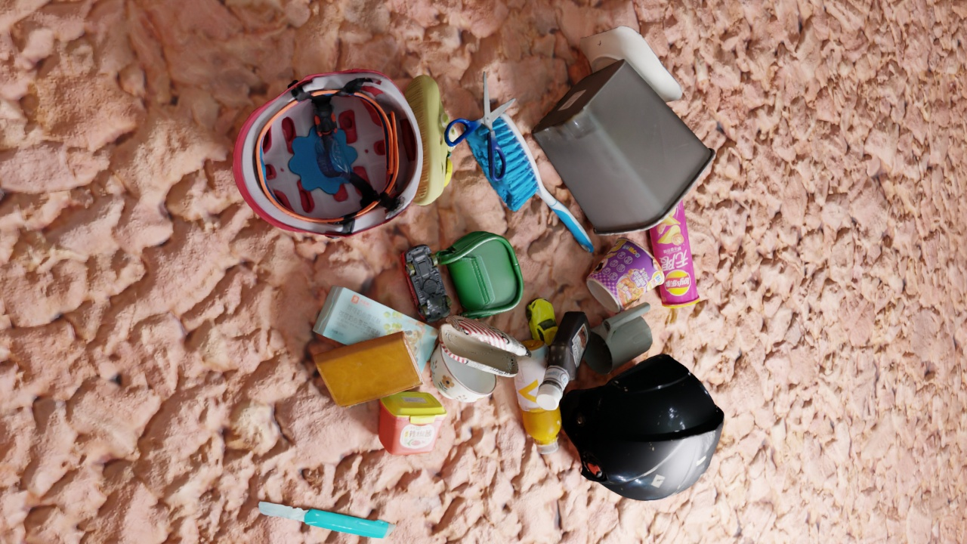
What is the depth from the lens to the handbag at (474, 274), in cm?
109.0
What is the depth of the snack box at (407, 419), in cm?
104.3
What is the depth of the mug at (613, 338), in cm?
121.5
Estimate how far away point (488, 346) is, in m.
1.029
